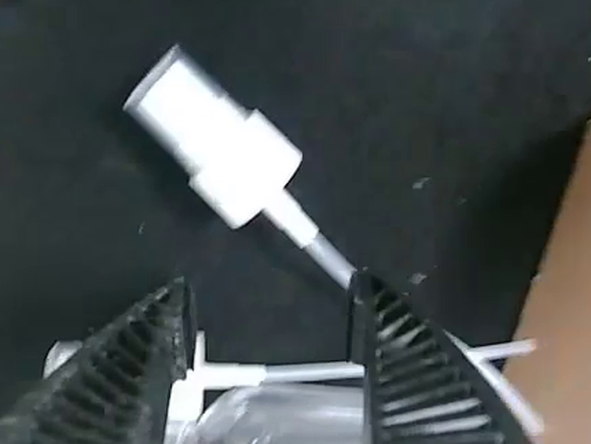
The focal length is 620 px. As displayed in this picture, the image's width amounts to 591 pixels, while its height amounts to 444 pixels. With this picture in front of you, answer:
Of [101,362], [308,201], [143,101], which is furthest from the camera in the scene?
[308,201]

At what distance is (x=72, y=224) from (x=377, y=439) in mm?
99

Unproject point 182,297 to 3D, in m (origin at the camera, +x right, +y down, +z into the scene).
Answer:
(-0.023, 0.015, 0.125)

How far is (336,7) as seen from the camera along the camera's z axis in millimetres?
159

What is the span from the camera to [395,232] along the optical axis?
0.591 feet

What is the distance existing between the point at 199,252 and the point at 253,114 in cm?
3.9

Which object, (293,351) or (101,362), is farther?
(293,351)

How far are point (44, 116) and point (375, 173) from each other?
0.09 meters

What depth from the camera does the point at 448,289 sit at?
0.19m

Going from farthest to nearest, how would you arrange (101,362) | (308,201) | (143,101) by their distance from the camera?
(308,201) > (143,101) > (101,362)

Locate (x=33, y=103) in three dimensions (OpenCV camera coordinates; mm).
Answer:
(-63, -29, 147)

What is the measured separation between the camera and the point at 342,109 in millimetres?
166

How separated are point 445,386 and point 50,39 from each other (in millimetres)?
115

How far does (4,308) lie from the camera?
0.519ft

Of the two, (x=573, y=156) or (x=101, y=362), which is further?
(x=573, y=156)

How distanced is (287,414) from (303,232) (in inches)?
2.19

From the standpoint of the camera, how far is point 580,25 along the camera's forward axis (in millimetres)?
177

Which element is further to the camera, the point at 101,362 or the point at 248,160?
the point at 248,160

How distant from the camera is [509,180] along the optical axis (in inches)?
7.29

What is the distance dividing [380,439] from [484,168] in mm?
109

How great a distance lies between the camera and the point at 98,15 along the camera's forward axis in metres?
0.14

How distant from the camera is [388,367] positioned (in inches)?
4.19

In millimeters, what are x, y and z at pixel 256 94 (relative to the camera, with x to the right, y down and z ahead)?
(-10, -33, 160)
